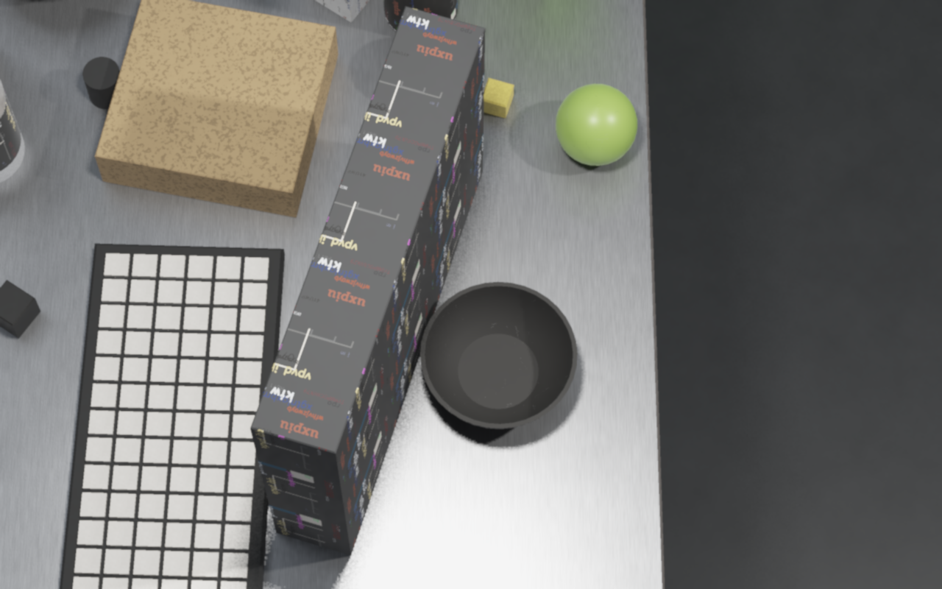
**Question:** 280 centimetres: is the cylinder at (101, 80) farther than that from the camera?
**Answer:** No

**Question:** I need to know which is nearer the camera, pixel (653, 171) or pixel (158, 168). Reply in plain English.
**Answer:** Should be pixel (158, 168).

**Question:** depth of the block at (16, 309)
(Unit: cm) Reply in plain English.
**Answer:** It's about 156 centimetres away.

**Question:** What is the Euclidean distance between the ball at (596, 124) and the box at (218, 104)? (Unit: cm) Reply in plain English.
**Answer:** 26 centimetres

**Question:** Give the depth of the box at (218, 104) relative to the camera. (Unit: cm) Reply in plain English.
**Answer:** About 161 centimetres from the camera.

**Question:** What's the distance to the ball at (596, 124) from the camera position? (Unit: cm) Reply in plain English.
**Answer:** The depth is 159 centimetres.

**Question:** Along the viewing direction, how far away is pixel (456, 452)? (Unit: cm) Reply in plain English.
**Answer:** Pixel (456, 452) sits about 155 centimetres away.

**Question:** Looking at this photo, is pixel (760, 52) or pixel (110, 358) farther from where the picture was taken? Reply in plain English.
**Answer:** It would be pixel (760, 52).

